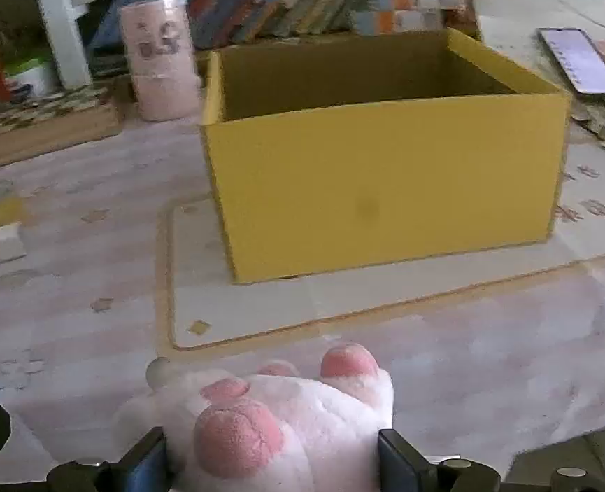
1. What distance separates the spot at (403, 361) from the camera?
I'd estimate 31.1 cm.
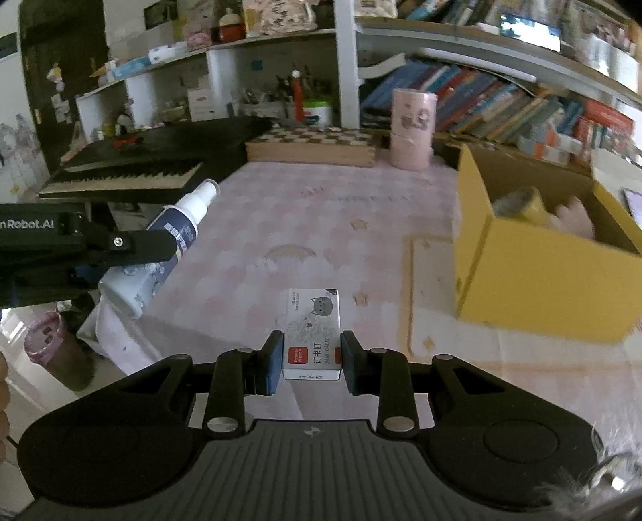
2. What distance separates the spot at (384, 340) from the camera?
I'd estimate 26.4 cm.
